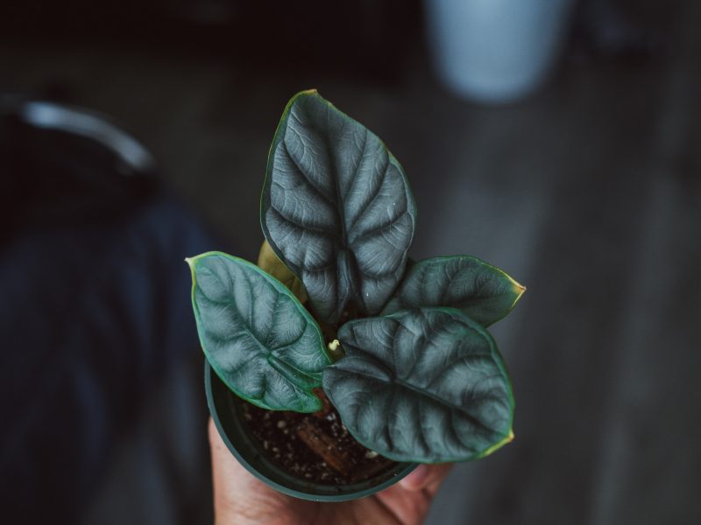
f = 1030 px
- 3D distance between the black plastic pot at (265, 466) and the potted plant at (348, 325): 8.6 cm
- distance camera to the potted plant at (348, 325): 42.9 cm
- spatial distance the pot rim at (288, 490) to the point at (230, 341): 8.0 cm
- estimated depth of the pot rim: 45.9 cm
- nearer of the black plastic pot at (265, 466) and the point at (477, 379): The point at (477, 379)
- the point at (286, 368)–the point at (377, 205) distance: 7.8 cm
